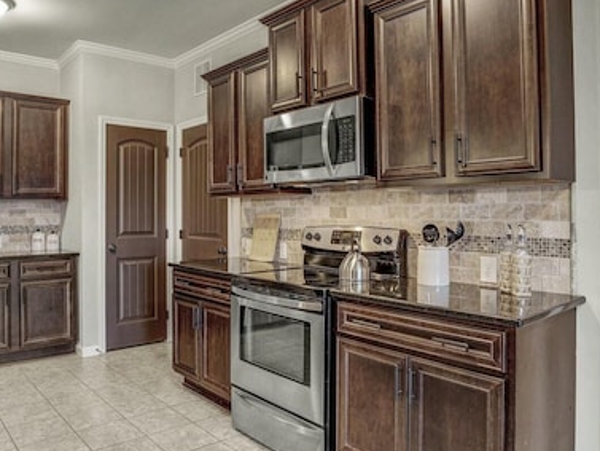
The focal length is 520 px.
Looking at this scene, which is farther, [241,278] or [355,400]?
[241,278]

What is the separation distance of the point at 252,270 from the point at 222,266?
30 centimetres

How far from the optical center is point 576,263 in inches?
91.4

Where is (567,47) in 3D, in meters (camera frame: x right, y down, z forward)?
(1.15, -0.77, 2.27)

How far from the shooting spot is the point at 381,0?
2593 mm

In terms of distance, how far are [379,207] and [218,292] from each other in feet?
3.71

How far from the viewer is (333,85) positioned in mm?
2815

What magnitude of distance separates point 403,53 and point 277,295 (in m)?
1.37

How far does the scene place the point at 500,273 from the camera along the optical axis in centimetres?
236

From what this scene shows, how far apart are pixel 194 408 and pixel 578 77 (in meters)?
2.87

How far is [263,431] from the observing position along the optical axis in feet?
9.24

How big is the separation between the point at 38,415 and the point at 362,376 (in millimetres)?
2214

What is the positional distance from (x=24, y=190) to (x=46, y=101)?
33.7 inches

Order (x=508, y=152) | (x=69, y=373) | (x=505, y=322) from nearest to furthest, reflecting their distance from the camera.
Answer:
(x=505, y=322) < (x=508, y=152) < (x=69, y=373)

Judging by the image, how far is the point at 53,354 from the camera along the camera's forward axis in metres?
4.58

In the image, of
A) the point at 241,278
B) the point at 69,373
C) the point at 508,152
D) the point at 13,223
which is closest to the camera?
the point at 508,152

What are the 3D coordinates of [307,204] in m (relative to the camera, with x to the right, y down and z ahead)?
(0.05, -0.15, 3.65)

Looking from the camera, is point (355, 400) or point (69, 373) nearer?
point (355, 400)

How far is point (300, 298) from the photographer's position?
2577mm

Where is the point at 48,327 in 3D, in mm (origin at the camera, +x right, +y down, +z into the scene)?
(-2249, 910, 4507)

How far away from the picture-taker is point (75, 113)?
15.5 feet

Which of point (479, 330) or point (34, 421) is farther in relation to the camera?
point (34, 421)

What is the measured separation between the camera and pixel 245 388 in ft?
9.67
